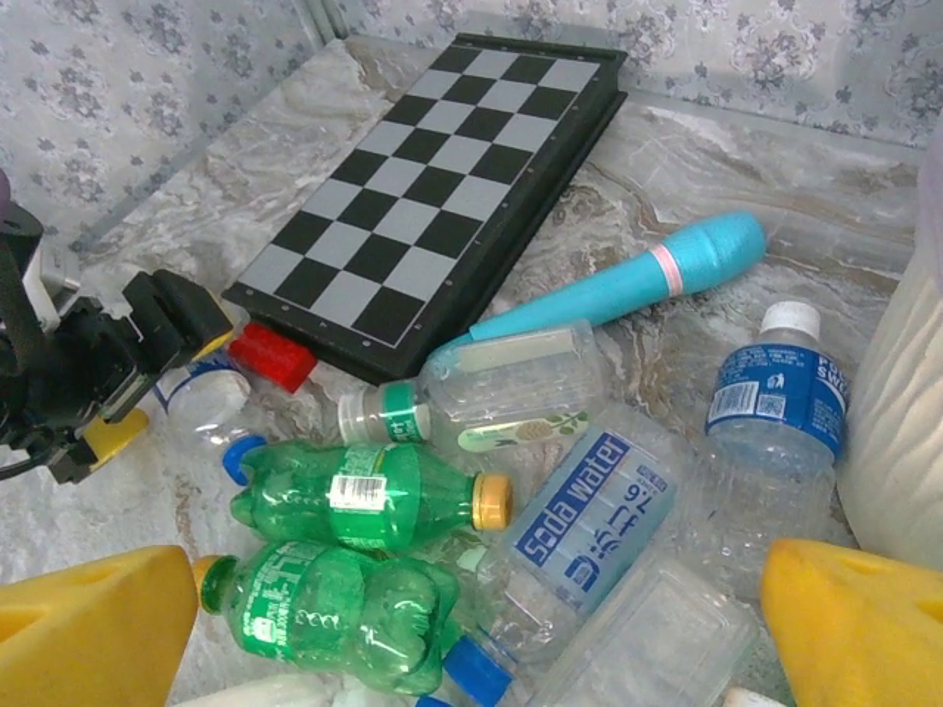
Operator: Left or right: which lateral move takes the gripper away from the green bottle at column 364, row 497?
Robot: Right
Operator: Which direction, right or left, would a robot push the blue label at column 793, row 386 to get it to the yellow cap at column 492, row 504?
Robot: Left
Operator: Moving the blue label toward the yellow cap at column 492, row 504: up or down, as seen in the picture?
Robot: Down
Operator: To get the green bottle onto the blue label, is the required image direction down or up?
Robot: Up
